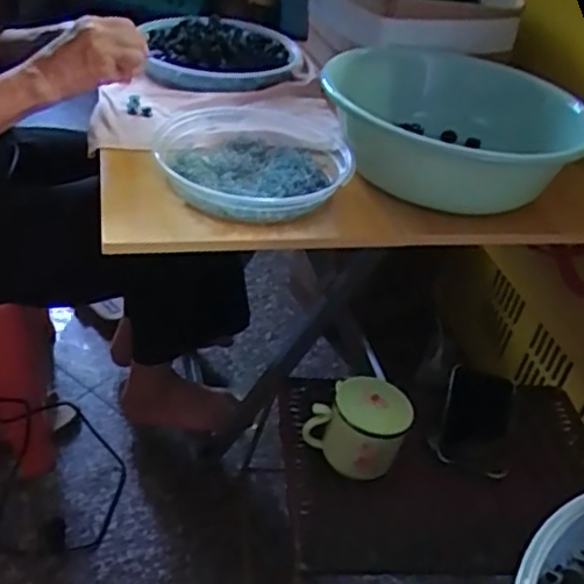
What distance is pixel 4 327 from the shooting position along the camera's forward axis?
1467mm

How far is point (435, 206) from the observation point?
2.630ft

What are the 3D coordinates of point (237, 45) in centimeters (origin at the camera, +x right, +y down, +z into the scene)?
(-10.0, -45.6, 124.9)

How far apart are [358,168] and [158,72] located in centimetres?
58.8

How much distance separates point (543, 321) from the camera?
3.976ft

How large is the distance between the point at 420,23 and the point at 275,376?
1.985ft

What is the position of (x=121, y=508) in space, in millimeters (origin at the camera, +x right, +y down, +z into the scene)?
(-298, 379, 1169)

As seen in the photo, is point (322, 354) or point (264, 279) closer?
point (322, 354)

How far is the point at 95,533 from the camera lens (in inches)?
44.48

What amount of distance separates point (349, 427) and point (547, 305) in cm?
62.5

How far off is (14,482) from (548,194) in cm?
103.3

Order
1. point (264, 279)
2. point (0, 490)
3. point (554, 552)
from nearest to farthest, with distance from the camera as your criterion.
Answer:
point (554, 552)
point (0, 490)
point (264, 279)

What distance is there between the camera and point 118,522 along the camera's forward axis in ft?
3.749

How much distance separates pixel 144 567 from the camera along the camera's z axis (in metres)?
1.071

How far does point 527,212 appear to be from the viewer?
84.6 cm

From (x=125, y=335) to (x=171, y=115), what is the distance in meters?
0.531

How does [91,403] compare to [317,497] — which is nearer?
[317,497]

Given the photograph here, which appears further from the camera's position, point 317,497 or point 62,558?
point 62,558

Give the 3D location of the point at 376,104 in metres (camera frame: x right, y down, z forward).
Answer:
(0.117, -0.260, 0.930)

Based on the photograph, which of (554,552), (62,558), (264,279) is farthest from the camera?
(264,279)

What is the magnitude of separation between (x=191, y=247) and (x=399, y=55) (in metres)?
0.418

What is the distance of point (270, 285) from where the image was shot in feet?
6.615

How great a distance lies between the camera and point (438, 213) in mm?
813
